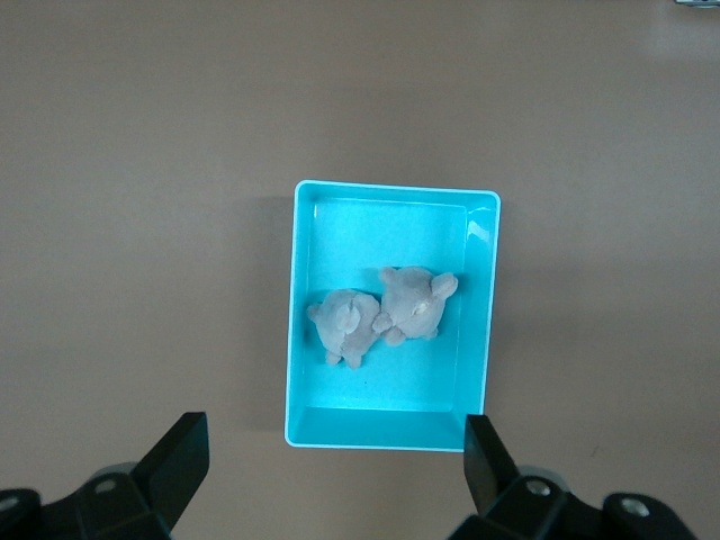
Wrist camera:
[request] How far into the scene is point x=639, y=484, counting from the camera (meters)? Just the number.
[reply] 0.67
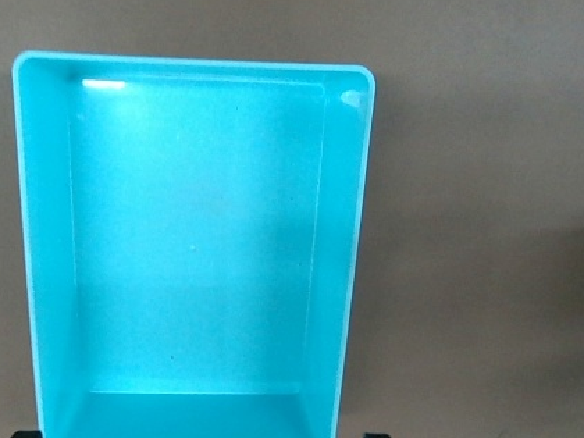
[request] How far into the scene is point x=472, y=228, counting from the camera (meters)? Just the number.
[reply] 0.53
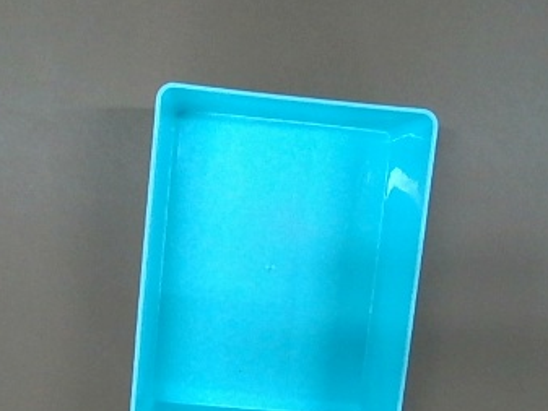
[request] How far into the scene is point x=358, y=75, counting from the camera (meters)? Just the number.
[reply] 0.66
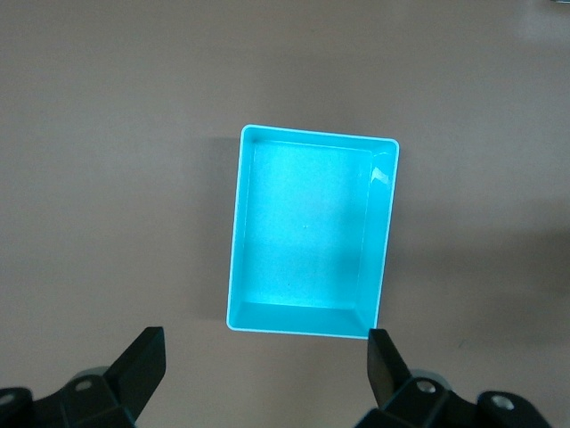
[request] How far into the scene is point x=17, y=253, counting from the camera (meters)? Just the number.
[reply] 0.62
